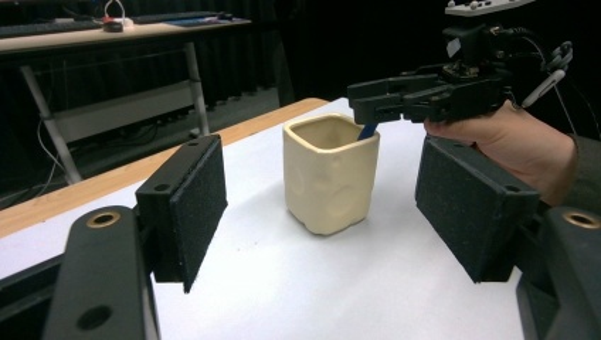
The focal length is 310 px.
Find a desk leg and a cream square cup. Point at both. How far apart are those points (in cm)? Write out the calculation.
Desk leg: at (70, 163), depth ~ 145.5 cm
Cream square cup: at (330, 160), depth ~ 28.1 cm
Offset in the image plane ~ 112.7 cm
Depth offset = 145.5 - 28.1 = 117.4 cm
Distance = sqrt(offset in the image plane**2 + depth offset**2) = sqrt(112.7**2 + 117.4**2) = 162.7 cm
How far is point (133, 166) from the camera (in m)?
0.501
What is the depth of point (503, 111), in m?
0.266
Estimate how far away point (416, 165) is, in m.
0.468
